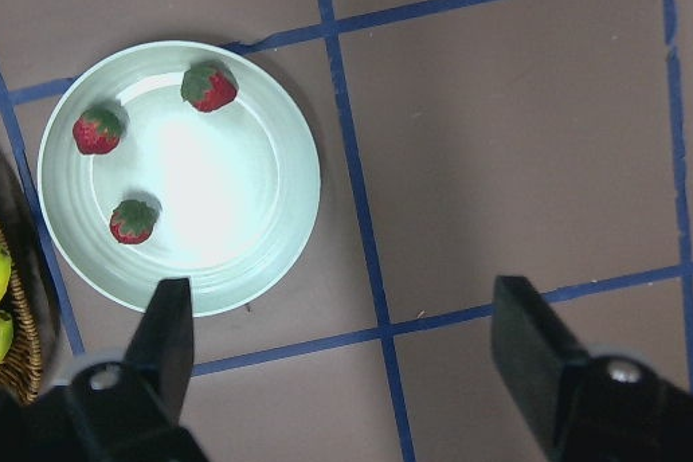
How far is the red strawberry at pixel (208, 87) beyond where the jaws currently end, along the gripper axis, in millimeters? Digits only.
270
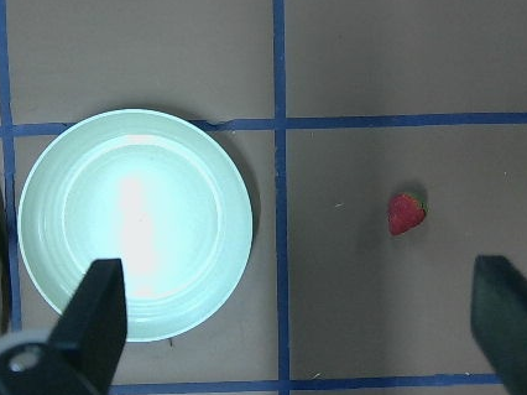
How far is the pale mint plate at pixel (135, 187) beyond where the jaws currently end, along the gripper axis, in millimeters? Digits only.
334
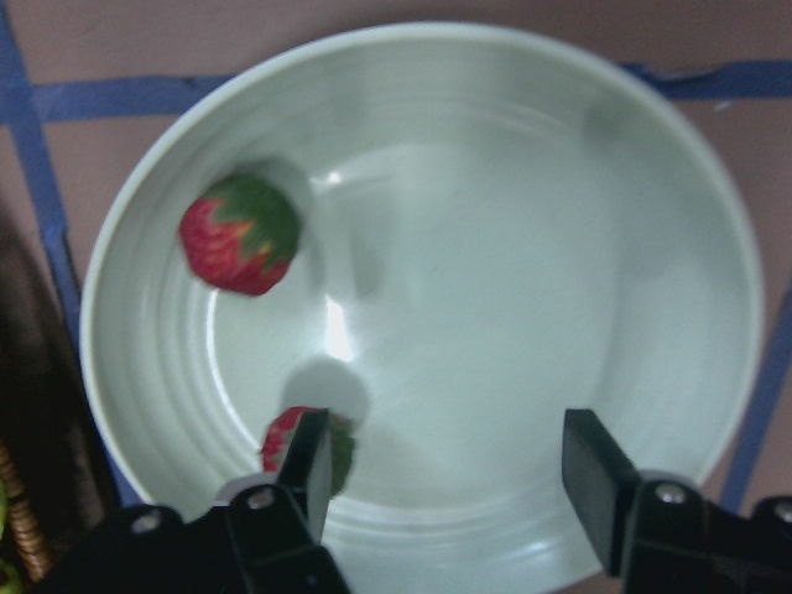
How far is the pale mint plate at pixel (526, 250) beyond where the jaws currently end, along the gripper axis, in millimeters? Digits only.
24
